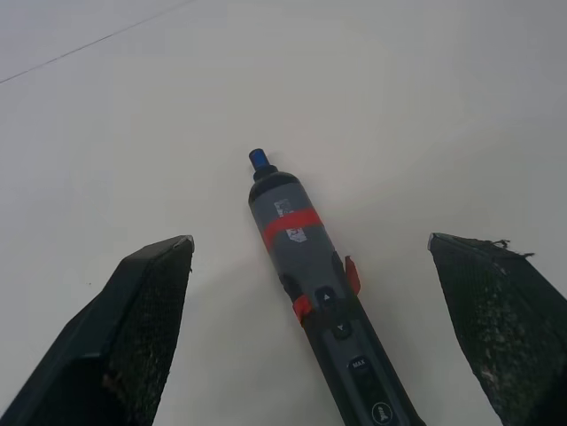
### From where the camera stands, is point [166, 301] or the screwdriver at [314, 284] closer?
The nearer one is point [166, 301].

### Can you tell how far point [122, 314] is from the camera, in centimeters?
Approximately 6.1 centimeters.

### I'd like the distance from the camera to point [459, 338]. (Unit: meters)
The depth is 0.088 meters.

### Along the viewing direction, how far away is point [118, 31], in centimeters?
Approximately 30.6 centimeters.

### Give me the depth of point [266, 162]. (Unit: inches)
The camera is 8.3 inches from point [266, 162].

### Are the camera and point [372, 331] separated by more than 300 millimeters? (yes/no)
no

